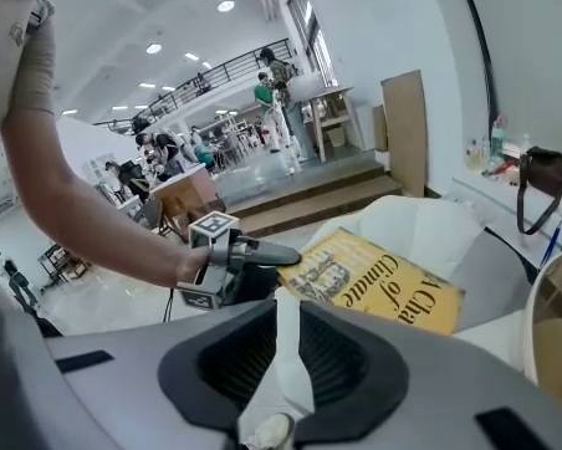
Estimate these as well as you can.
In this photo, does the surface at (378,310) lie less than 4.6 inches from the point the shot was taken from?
No.
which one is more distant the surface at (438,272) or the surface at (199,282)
That would be the surface at (438,272).
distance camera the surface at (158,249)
Somewhere near 10.0 inches.
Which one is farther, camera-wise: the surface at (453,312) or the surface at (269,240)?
the surface at (269,240)
